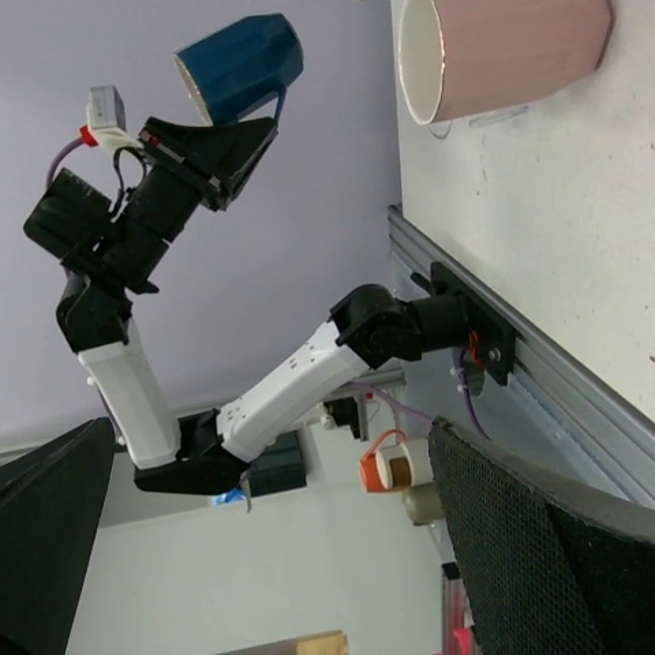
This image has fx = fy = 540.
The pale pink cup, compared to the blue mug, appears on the right side in the image.
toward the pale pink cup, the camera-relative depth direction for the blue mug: closer
